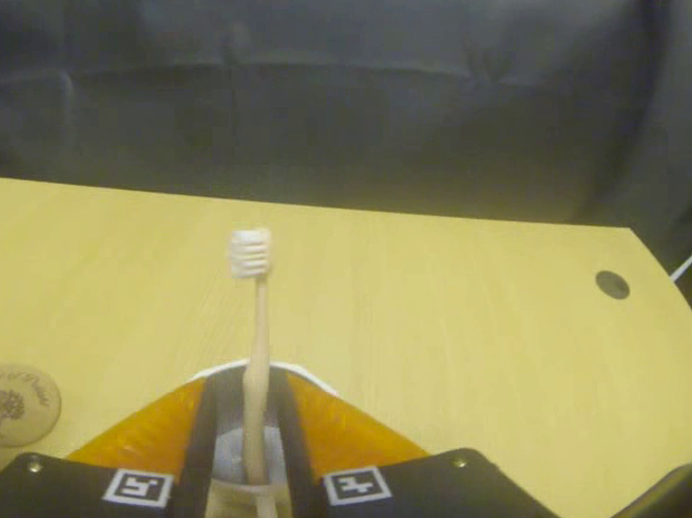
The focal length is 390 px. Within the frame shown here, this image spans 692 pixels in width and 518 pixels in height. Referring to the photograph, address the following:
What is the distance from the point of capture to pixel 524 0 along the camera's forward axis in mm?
347

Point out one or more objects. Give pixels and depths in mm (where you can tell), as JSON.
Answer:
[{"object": "toothbrush", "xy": [258, 385], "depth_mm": 143}, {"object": "table", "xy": [464, 336], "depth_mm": 333}, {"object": "cup", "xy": [229, 454]}, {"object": "round coaster", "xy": [11, 404], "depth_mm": 186}]

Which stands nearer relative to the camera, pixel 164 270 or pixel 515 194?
pixel 164 270

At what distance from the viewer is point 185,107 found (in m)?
0.464

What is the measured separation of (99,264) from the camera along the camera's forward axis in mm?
340

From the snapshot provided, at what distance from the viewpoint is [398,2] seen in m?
0.371

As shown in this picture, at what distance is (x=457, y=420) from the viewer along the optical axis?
0.259m

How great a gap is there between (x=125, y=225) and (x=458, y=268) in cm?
39.1

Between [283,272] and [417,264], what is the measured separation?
0.473 feet

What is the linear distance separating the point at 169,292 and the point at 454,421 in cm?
27.9

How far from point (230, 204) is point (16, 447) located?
0.406 metres

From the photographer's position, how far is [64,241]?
0.357 m

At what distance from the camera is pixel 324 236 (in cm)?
43.9

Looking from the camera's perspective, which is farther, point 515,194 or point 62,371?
point 515,194

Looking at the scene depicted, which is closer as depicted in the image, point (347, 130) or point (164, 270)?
point (164, 270)

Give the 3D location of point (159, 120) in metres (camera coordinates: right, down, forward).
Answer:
(-0.267, -0.228, 0.475)

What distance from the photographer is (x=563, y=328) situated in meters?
0.340

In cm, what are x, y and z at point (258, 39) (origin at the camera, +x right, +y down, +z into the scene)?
(-10.0, -31.9, 40.8)
